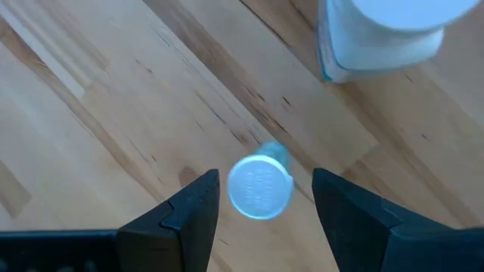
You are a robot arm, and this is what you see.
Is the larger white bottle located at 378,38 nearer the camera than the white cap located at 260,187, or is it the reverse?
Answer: The larger white bottle is closest.
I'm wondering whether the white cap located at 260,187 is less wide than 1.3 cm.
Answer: no
